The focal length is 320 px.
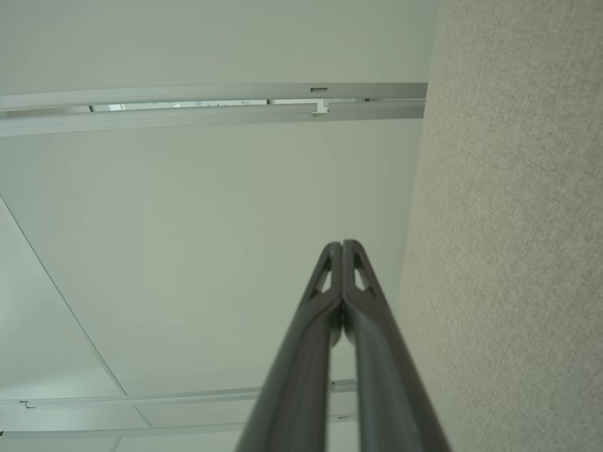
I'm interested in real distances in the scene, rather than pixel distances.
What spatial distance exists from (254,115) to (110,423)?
1.289 m

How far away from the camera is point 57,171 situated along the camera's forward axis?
0.750 meters

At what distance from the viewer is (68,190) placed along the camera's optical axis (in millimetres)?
773

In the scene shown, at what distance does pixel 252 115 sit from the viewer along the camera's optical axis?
2.258ft

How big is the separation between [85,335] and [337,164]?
3.027 feet

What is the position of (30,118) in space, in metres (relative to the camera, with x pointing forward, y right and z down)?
(0.690, -0.563, -0.223)

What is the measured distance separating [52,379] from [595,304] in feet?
4.757

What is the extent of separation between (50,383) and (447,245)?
1.386m

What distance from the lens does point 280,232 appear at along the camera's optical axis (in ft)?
2.753

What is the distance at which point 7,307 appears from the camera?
94.5 centimetres

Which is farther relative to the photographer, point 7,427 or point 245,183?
point 7,427

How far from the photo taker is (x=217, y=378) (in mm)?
1132

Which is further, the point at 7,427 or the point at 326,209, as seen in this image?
the point at 7,427

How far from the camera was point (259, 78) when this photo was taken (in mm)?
662

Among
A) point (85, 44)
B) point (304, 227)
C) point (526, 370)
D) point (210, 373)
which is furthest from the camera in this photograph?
point (210, 373)

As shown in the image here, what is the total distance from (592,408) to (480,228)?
12.6 centimetres

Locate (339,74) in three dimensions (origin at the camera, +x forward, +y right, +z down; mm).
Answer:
(655, 77, -315)

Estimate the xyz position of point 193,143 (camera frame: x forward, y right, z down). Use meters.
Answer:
(0.721, -0.237, -0.181)

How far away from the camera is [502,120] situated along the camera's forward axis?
7.79 inches

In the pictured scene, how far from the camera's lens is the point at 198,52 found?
636mm

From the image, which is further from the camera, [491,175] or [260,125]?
[260,125]

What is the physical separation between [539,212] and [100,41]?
77.3 cm

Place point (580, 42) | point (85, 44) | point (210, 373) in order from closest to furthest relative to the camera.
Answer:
point (580, 42), point (85, 44), point (210, 373)
